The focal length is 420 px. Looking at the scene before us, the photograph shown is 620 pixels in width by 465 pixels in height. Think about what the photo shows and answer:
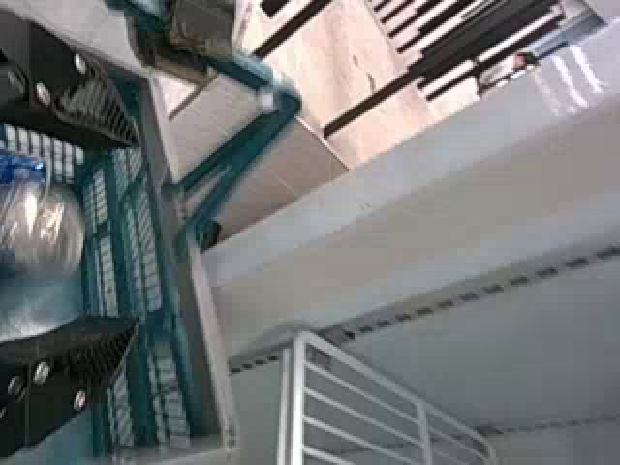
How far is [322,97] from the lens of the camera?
1.280 metres

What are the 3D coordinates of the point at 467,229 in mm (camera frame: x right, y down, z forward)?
(77, -1, 214)

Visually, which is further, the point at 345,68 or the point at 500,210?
the point at 345,68

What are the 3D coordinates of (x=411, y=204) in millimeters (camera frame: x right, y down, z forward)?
(48, -13, 203)

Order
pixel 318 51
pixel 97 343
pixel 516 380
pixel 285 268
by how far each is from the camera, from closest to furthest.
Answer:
pixel 97 343
pixel 285 268
pixel 516 380
pixel 318 51

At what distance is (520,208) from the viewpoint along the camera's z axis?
202 mm

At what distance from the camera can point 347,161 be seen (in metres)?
1.174

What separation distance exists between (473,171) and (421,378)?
0.224 m

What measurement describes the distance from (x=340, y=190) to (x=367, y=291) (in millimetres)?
67

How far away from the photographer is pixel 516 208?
202mm

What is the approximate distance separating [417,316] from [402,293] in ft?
0.090

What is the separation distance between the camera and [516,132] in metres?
0.180

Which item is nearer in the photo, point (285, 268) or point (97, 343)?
point (97, 343)

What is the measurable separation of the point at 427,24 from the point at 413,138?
3.041 m

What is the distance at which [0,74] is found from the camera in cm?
10.2

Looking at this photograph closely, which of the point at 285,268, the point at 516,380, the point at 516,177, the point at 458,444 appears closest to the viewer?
the point at 516,177

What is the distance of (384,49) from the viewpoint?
94.37 inches

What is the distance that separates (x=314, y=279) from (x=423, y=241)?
67 millimetres

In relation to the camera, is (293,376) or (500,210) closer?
(500,210)

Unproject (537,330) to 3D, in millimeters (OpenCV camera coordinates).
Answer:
(149, 65, 288)

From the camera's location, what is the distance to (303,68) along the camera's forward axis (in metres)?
1.271

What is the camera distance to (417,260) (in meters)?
0.234

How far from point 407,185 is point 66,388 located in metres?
0.162
